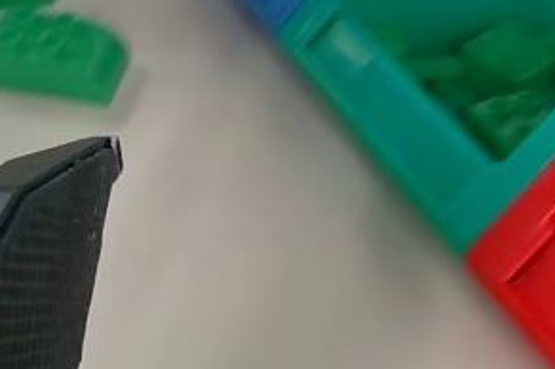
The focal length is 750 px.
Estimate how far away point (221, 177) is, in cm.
27.5
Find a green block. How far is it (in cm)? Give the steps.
Pixel: (61, 54)
Endpoints: (35, 93), (47, 13)
Size in the image = √((47 − 35)² + (93 − 13)²) = 81 px
Actual size ≈ 3.4 cm
Distance = focal length × actual size ÷ size in the image = 750 × 3.4 ÷ 81 = 31.5 cm
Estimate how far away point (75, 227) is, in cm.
8.5
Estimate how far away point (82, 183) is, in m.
0.088
